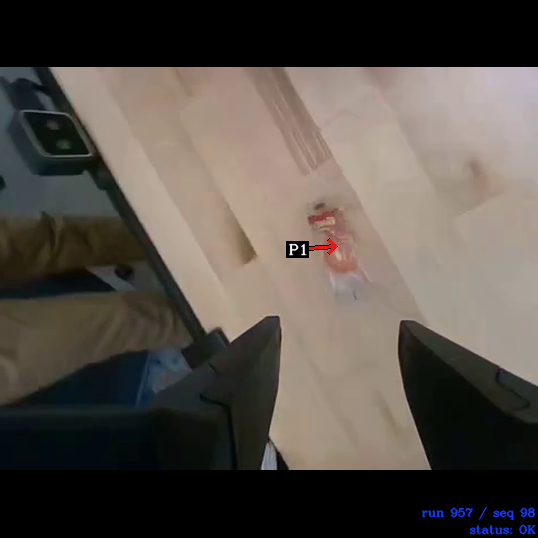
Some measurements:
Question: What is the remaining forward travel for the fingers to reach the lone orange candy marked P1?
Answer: 15.8 cm

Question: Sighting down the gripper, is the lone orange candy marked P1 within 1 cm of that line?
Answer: no

